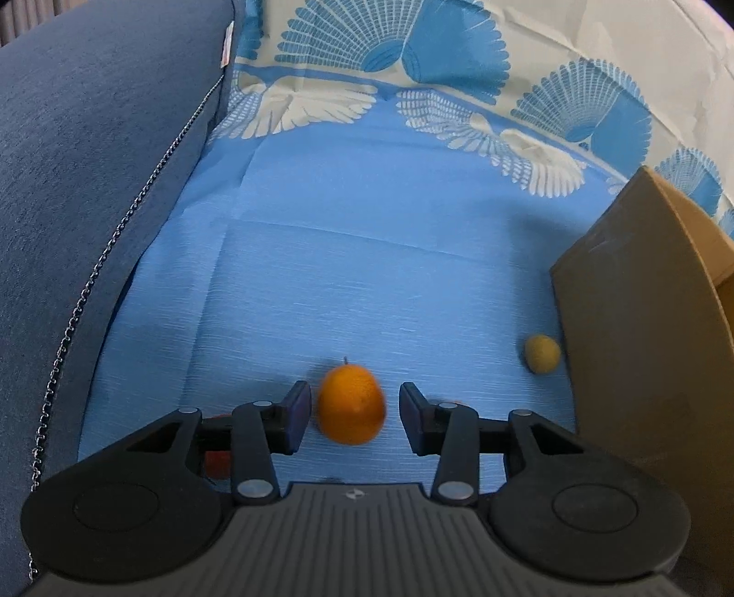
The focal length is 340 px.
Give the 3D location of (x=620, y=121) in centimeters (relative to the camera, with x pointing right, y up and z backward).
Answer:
(39.3, 27.7, -33.9)

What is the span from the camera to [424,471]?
175 mm

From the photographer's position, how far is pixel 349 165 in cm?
27.9

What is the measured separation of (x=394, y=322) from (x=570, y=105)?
406mm

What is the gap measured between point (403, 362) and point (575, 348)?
0.467 ft

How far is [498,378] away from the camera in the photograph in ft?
0.704

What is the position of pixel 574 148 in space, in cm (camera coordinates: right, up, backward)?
(32.0, 23.4, -38.9)

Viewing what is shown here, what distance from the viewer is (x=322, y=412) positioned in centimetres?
15.9

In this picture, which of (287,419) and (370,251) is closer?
(287,419)

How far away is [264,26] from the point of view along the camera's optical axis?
278mm

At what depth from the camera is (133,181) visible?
0.181 metres

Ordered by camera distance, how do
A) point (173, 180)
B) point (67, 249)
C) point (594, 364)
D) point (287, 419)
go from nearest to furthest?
point (287, 419), point (67, 249), point (594, 364), point (173, 180)

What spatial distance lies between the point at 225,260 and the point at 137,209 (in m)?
0.076

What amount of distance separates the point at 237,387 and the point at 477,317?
0.166 metres

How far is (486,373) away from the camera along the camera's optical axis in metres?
0.215

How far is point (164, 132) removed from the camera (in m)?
0.204

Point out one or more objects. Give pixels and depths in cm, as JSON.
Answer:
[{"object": "dark blue cushion", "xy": [92, 206], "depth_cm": 14.4}, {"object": "orange fruit", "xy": [352, 403], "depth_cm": 15.5}, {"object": "patterned cloth", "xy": [367, 257], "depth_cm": 23.8}]
